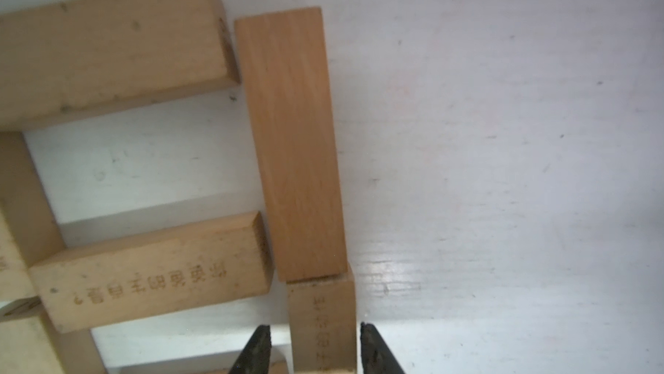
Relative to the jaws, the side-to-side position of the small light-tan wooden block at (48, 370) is 4 in left.
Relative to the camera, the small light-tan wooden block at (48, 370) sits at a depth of 3 in.
